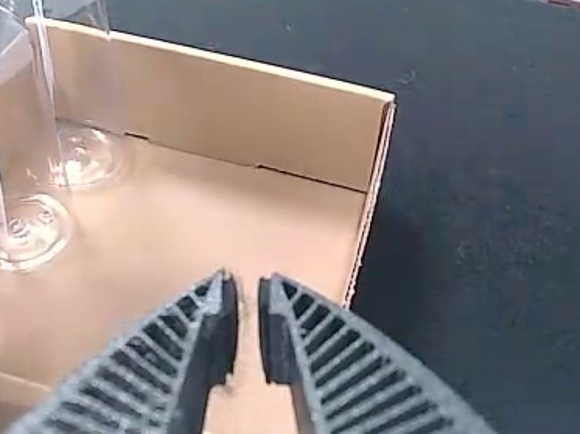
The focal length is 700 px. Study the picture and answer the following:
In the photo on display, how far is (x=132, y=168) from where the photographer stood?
293mm

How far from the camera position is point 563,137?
1.055ft

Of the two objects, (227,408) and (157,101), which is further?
(157,101)

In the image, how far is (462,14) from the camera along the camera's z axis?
0.38 meters

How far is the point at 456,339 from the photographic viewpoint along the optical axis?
0.818ft

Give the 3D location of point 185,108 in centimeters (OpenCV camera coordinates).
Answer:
(-4.2, -4.4, 28.2)

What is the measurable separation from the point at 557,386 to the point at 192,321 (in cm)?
16.4

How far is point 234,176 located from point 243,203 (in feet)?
0.05

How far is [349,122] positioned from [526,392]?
0.369ft

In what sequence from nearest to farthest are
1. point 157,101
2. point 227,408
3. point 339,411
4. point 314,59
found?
point 339,411, point 227,408, point 157,101, point 314,59

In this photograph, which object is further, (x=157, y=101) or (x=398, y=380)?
(x=157, y=101)

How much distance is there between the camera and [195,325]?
0.388 ft

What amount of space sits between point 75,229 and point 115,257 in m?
0.02

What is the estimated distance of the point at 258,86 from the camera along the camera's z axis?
26.5cm

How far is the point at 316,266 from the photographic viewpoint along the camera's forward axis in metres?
0.27

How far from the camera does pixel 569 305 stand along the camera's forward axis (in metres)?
0.26

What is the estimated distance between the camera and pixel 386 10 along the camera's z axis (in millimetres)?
383

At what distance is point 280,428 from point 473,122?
0.568 ft

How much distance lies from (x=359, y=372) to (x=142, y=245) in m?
0.18

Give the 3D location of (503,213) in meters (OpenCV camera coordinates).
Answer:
(0.087, -0.001, 0.289)

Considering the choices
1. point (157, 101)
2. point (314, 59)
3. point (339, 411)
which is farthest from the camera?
point (314, 59)

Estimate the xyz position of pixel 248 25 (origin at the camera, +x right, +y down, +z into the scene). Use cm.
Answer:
(-2.2, -10.1, 36.7)

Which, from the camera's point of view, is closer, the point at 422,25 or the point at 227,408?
the point at 227,408
